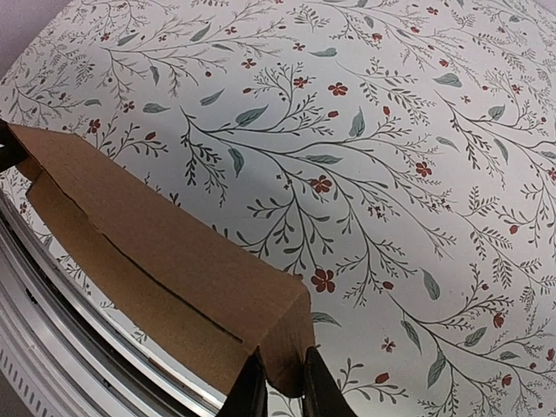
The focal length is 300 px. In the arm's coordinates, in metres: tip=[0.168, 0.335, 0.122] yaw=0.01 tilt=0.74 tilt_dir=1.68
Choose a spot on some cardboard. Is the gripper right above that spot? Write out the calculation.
Cardboard: pixel (207, 300)
Going straight down, the gripper lands at: (282, 359)
Offset right in the image ≈ -0.020 m
Offset up in the image ≈ 0.021 m
Image right, in the arm's axes = (cos(yaw), sin(yaw)) = (cos(0.01), sin(0.01)) = (1.000, 0.010)
Image up, in the arm's axes = (-sin(yaw), cos(yaw)) = (-0.010, 1.000)
Move = offset right × image right + offset up × image up = -0.020 × (1.000, 0.010) + 0.021 × (-0.010, 1.000) = (-0.020, 0.021) m
New position = tip + move = (0.168, 0.335) + (-0.020, 0.021) = (0.148, 0.356) m
Length of the move = √((-0.020)² + 0.021²) = 0.029 m
Lined up (within 0.02 m)? 0.029 ≥ 0.02, so no
